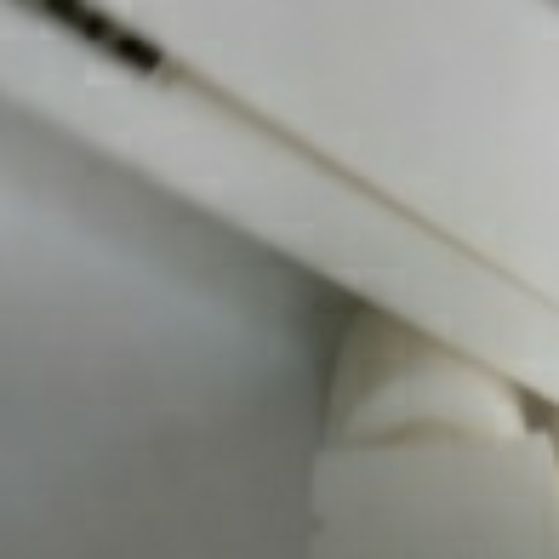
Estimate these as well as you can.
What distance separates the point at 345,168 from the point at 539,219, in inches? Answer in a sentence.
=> The point at 539,219 lies at a distance from the point at 345,168 of about 1.0 in.
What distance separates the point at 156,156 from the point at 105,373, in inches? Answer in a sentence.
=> The point at 105,373 lies at a distance from the point at 156,156 of about 1.6 in.
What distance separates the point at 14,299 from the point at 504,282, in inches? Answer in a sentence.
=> The point at 504,282 lies at a distance from the point at 14,299 of about 3.1 in.
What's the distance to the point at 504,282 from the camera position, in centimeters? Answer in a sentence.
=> In this image, the depth of the point at 504,282 is roughly 11.1 cm.
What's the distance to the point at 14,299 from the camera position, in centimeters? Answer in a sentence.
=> The estimated depth of the point at 14,299 from the camera is 14.8 cm.
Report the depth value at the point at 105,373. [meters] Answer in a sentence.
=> The point at 105,373 appears at a camera distance of 0.148 m.
